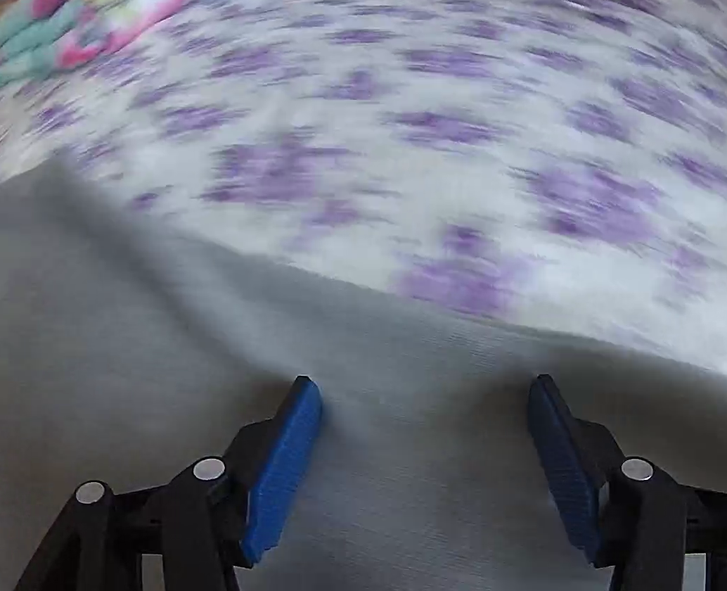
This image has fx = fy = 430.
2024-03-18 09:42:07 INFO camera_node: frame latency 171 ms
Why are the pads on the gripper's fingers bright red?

They're blue, not red.

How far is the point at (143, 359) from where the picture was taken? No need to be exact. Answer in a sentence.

It's 5 inches away.

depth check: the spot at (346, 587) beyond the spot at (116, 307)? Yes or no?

No.

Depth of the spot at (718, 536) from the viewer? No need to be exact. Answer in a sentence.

That's 2 inches.

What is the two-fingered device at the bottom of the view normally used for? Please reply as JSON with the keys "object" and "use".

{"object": "gripper", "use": "grasping and holding objects"}

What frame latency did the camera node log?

The camera node logged a frame latency of 171 ms.

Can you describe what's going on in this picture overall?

A black gripper with two open fingers is positioned over a plain grey piece of fabric. Behind it lies white fabric with a purple floral-looking pattern, and a bit of colorful cloth shows in the top left corner. Part of the view is blurred, as if the camera was moving.

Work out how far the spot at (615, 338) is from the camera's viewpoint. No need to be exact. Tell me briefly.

5 inches from the camera.

